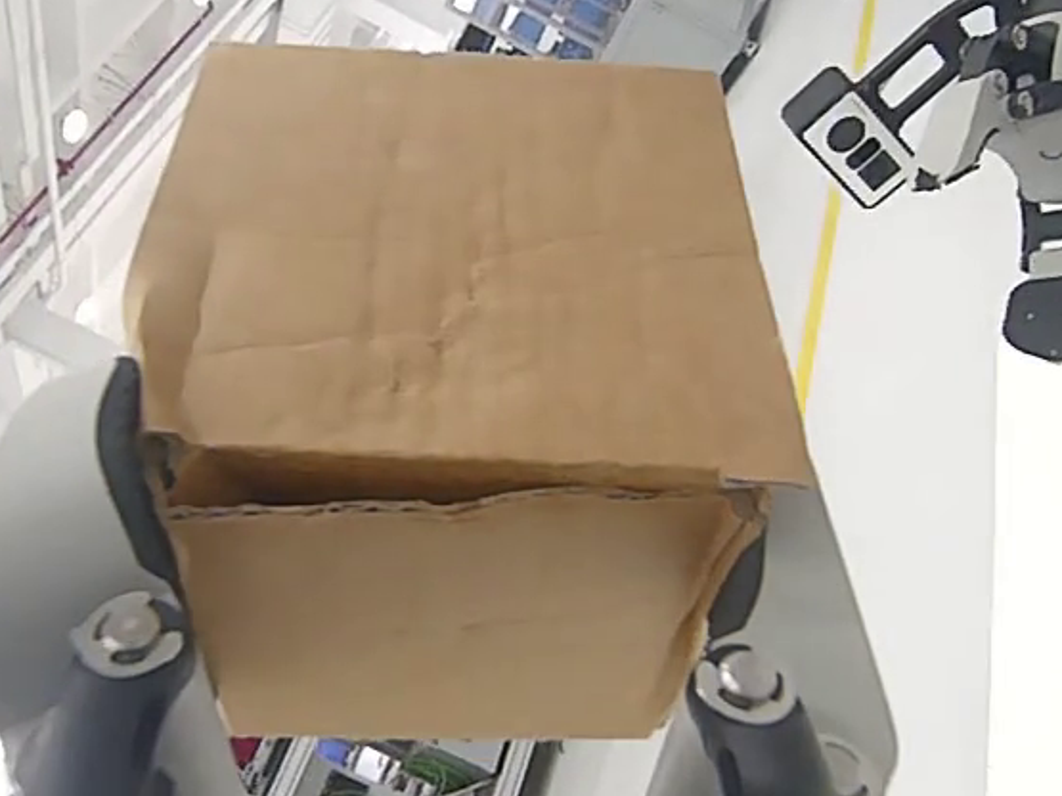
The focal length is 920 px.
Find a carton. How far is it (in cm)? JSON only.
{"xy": [469, 297], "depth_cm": 10.8}
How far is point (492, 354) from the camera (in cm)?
10.4
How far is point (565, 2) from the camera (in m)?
6.701
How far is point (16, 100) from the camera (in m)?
7.882
